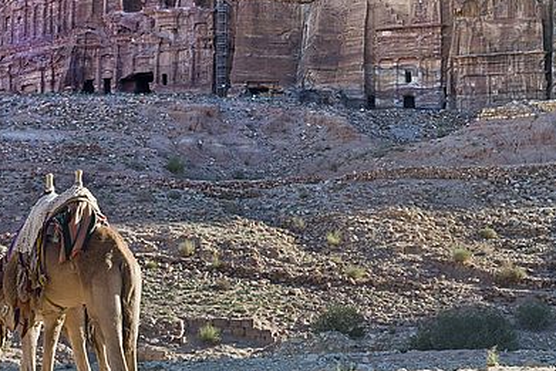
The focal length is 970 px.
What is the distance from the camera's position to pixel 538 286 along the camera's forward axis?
1997cm

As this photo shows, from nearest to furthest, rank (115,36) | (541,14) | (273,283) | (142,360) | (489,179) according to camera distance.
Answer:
(142,360) → (273,283) → (489,179) → (541,14) → (115,36)

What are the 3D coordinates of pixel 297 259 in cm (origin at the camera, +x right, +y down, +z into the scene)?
(42, 159, 2099)

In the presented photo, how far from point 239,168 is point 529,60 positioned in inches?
730

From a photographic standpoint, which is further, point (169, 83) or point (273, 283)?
point (169, 83)

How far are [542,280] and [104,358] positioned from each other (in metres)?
14.3

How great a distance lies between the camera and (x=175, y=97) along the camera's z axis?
42.7m

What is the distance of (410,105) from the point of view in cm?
4847

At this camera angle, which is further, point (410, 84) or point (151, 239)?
point (410, 84)

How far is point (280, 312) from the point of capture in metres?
17.4

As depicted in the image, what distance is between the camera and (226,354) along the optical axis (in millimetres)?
14770

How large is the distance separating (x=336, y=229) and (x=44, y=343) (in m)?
16.0

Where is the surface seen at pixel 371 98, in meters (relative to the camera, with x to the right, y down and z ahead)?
(4.71, -4.38, 49.24)

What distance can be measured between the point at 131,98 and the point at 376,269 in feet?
76.4

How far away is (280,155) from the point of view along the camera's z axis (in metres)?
36.5

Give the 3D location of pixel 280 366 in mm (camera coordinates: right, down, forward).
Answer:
(33, 2424, 13069)

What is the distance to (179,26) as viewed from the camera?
184 feet

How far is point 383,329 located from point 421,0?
35.5 metres

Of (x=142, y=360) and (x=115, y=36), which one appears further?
(x=115, y=36)

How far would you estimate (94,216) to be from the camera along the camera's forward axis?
7.19 meters

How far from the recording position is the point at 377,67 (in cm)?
4985

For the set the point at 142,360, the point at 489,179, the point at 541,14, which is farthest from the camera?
the point at 541,14

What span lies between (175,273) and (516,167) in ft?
44.8
